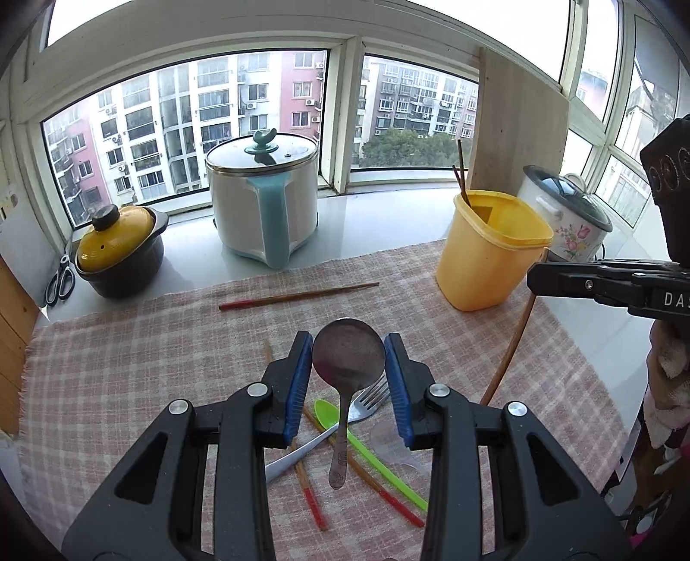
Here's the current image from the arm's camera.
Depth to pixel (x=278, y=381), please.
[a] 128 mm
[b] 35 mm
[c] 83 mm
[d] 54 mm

c

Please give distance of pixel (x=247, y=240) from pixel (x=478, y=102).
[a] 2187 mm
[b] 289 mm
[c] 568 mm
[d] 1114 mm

c

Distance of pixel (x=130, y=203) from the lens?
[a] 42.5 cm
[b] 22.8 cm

a

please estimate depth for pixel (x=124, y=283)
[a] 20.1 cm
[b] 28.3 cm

b

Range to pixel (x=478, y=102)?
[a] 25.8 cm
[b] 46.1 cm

b

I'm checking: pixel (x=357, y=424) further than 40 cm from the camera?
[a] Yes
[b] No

b

